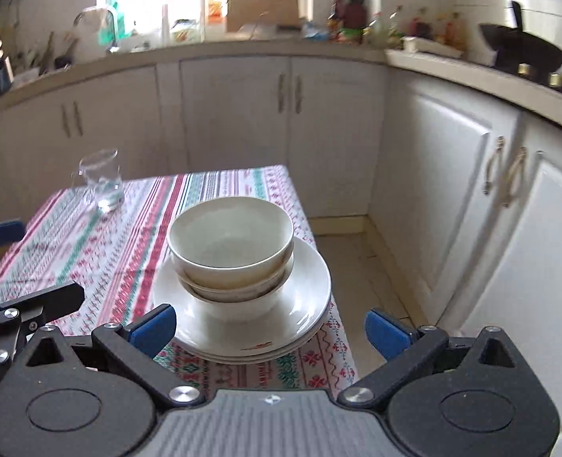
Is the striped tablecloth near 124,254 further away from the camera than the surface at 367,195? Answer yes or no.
No.
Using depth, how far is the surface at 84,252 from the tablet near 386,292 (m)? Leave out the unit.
No tablet in view.
